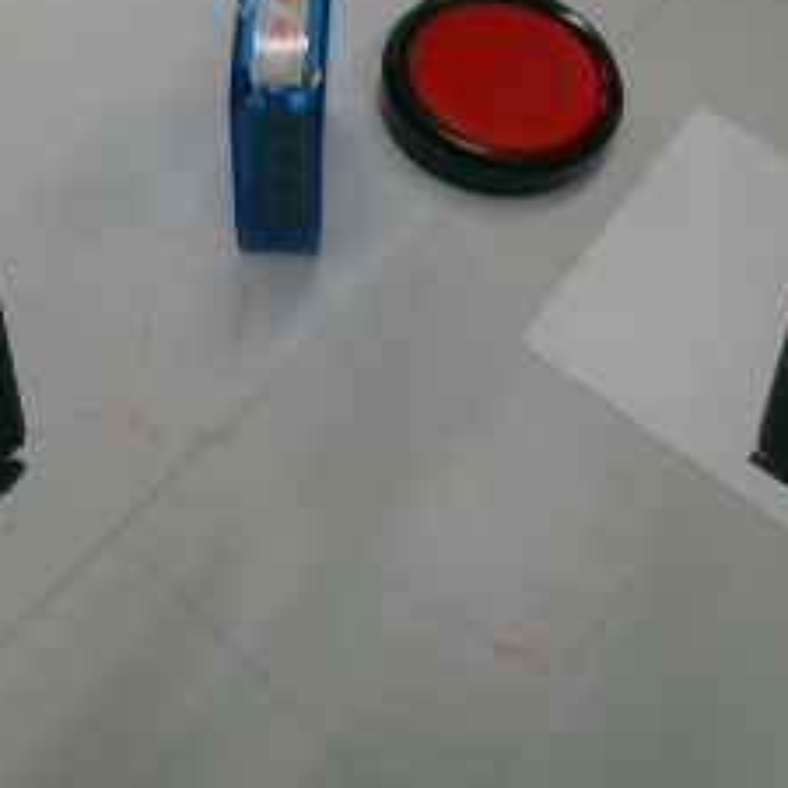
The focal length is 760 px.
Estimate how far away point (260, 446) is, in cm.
17.7
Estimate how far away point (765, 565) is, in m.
0.17
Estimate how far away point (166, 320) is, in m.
0.19
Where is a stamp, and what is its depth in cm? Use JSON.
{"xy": [278, 113], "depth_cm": 16.0}
